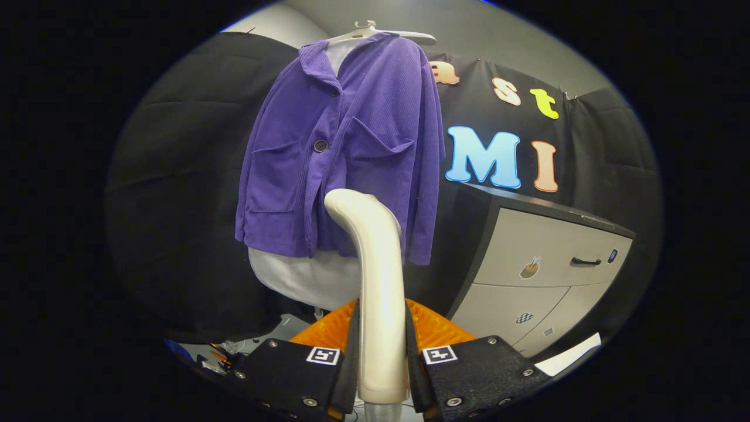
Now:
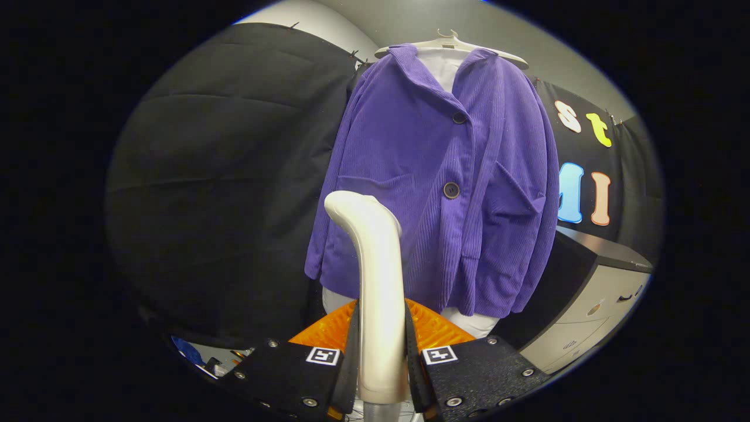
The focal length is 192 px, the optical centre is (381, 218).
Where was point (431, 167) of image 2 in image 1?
[310, 133]
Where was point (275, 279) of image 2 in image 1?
[229, 265]
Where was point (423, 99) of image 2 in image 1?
[314, 84]
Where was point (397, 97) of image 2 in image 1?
[296, 85]
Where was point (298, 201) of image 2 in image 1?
hidden
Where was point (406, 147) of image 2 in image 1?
[296, 122]
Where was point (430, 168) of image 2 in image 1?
[310, 134]
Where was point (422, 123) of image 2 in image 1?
[309, 101]
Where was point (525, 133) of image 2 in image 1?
[396, 92]
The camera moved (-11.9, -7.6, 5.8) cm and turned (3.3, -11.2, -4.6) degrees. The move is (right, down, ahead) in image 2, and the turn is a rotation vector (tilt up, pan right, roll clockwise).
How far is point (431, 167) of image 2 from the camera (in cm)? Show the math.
Match in image 1: (310, 133)
Lens distortion: too large to triangulate
Estimated depth ≈ 25.3 cm
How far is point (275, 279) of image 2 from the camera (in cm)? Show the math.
Match in image 1: (229, 265)
Lens distortion: too large to triangulate
Estimated depth ≈ 76.3 cm
